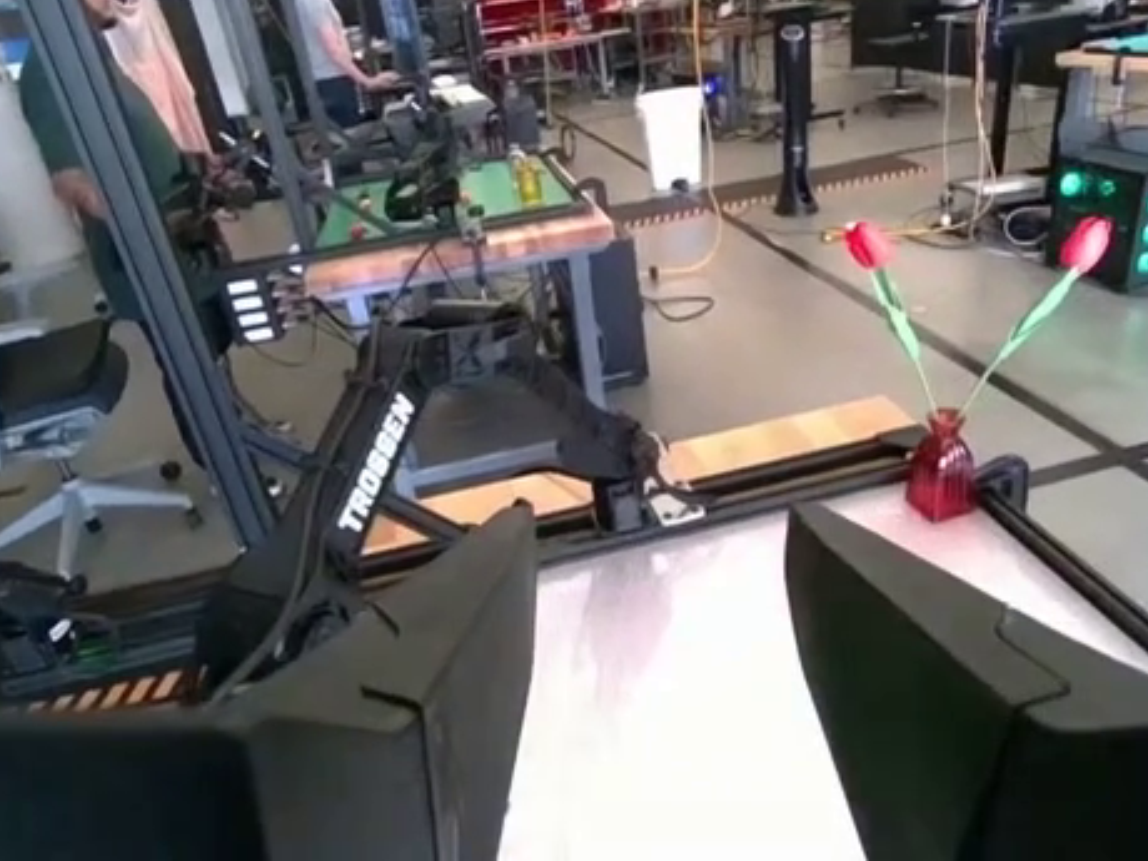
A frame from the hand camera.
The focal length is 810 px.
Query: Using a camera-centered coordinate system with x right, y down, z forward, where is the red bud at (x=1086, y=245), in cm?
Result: (42.6, -13.9, 68.8)
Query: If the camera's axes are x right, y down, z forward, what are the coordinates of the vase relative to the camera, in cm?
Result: (36.0, 5.2, 81.5)
